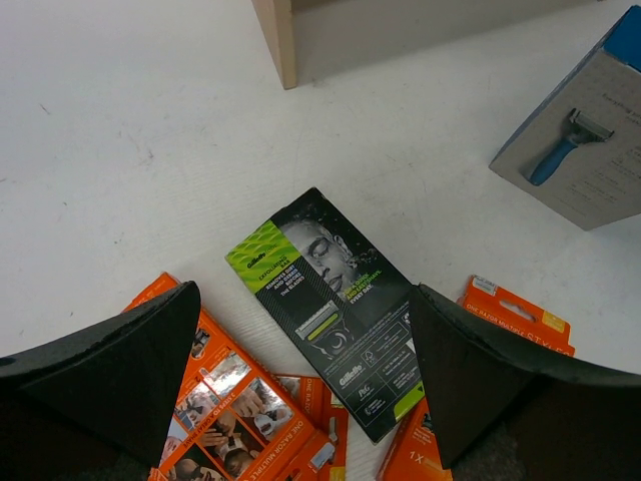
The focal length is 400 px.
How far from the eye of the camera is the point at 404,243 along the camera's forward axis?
0.378 metres

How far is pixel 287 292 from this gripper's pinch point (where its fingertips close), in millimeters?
156

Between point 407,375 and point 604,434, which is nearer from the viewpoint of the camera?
point 604,434

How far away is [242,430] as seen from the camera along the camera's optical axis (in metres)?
0.286

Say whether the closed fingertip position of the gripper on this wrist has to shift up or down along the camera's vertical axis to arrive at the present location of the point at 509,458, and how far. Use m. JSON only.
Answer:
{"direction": "down", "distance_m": 0.024}

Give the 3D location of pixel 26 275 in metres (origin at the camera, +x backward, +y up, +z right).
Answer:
(-0.370, -0.029, -0.278)

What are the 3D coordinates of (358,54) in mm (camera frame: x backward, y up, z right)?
(-437, 212, 44)

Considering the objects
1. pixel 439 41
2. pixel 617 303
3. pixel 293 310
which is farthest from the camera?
pixel 439 41

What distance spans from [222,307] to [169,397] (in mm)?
246

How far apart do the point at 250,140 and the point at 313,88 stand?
3.57 inches

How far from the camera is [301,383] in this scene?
0.322 m

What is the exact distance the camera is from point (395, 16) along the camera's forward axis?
450mm

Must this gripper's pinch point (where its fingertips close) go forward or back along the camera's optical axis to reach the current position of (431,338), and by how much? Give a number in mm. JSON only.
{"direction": "back", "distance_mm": 27}

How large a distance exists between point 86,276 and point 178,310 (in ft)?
0.986

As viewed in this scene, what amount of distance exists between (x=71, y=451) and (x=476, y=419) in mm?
83

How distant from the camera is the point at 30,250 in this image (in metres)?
0.377

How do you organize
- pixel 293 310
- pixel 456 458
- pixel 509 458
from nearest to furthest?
1. pixel 509 458
2. pixel 456 458
3. pixel 293 310

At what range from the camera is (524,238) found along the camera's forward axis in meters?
0.379

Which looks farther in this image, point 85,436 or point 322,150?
point 322,150

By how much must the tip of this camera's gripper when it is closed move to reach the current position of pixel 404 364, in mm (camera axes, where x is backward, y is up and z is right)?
(-125, -66, 65)

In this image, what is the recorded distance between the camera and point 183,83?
0.427 m

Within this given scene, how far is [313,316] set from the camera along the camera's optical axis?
0.294 m

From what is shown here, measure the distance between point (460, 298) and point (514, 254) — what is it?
0.239 ft

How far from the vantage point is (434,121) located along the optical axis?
41.4cm

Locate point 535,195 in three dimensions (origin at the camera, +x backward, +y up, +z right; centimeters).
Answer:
(-38.7, 4.9, 21.5)

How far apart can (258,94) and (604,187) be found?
334mm

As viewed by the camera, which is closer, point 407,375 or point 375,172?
point 407,375
